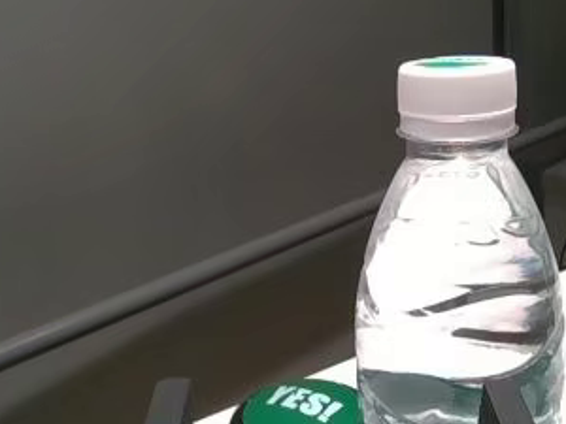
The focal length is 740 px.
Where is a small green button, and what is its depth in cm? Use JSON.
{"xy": [300, 419], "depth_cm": 36.6}
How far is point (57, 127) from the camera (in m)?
0.831
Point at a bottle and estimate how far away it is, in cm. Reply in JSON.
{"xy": [461, 309], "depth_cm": 18.9}
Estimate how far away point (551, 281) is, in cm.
20.2
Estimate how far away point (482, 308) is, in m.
0.188
